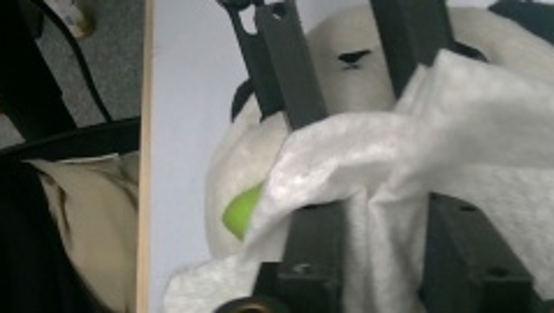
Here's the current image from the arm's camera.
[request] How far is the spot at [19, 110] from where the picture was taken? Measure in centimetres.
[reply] Maybe 53.3 cm.
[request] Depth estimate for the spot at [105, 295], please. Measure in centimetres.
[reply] 34.0 cm.
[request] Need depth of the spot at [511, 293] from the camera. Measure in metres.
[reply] The depth is 0.063 m.
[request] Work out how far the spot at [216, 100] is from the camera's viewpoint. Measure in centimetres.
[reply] Looks like 27.4 cm.
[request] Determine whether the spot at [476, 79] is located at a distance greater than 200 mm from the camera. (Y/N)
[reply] N
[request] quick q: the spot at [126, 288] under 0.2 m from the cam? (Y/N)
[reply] N
